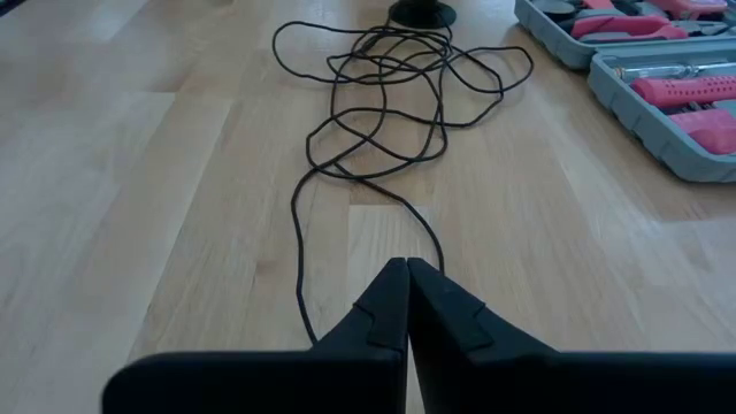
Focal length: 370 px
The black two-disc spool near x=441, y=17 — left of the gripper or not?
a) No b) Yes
a
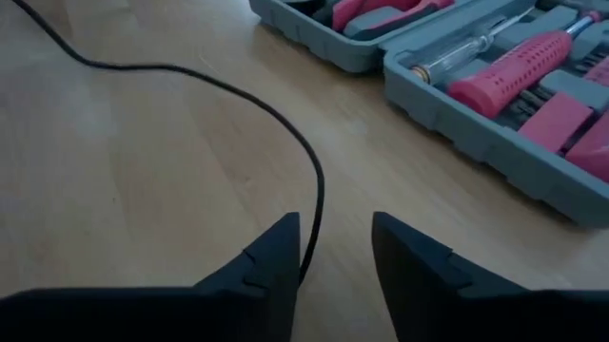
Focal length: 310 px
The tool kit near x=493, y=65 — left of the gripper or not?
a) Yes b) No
b
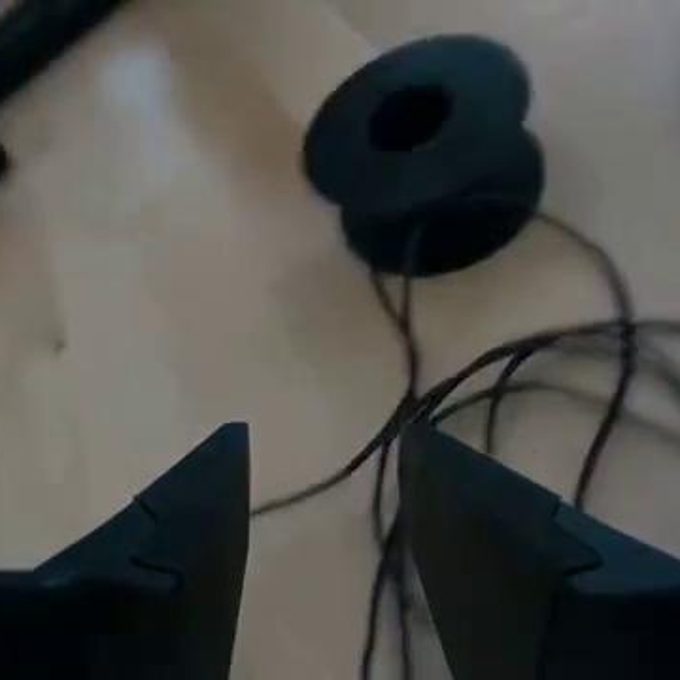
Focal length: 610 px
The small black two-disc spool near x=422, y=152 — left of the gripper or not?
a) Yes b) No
b
